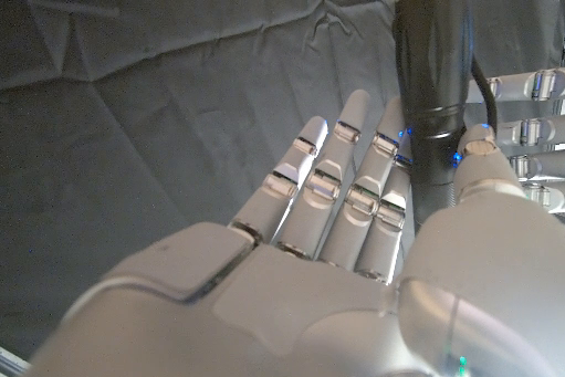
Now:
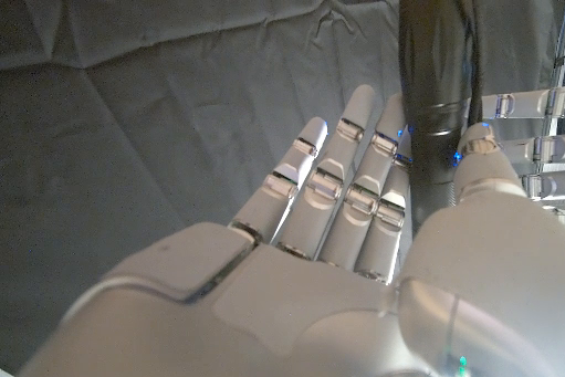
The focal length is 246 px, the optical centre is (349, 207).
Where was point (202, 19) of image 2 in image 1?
[201, 29]
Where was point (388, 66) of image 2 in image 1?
[386, 66]
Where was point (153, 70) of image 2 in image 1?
[155, 80]
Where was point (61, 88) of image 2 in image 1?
[71, 101]
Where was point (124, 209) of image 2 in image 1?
[133, 213]
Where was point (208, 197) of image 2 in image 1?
[212, 200]
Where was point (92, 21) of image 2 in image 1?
[97, 37]
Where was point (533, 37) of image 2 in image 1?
[539, 28]
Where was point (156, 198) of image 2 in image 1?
[162, 202]
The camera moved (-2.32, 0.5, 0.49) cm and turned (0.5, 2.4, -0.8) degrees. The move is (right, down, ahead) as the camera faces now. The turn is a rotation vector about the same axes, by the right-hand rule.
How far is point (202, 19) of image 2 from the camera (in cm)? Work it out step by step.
In image 1: (201, 29)
Lens distortion: small, but non-square pixels can throw off triangulation
Estimated depth ≈ 38.8 cm
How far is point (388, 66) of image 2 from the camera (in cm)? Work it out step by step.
In image 1: (386, 66)
Lens distortion: small, but non-square pixels can throw off triangulation
Estimated depth ≈ 55.2 cm
